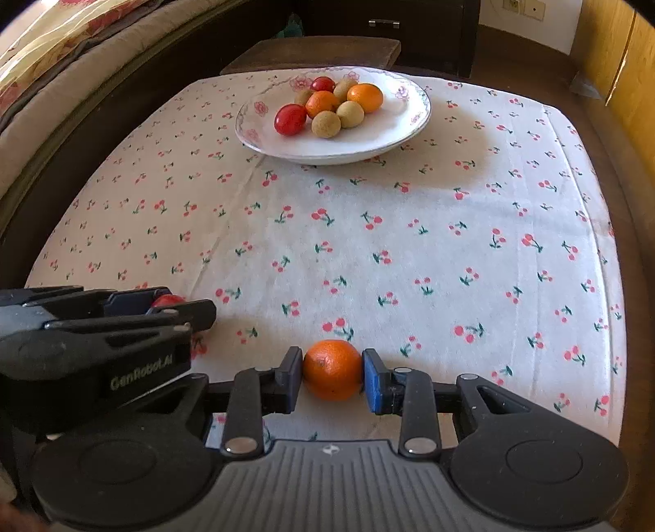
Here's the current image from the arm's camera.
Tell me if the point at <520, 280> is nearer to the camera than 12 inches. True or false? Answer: true
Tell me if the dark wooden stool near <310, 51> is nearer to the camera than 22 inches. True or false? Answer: true
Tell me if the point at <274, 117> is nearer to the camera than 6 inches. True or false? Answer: false
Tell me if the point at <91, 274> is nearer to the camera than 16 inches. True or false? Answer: true
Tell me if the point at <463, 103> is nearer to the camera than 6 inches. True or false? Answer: false
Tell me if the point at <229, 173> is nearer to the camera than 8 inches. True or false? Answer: false
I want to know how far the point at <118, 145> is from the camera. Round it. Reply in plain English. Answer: Measured from the camera, the point at <118, 145> is 13 inches away.
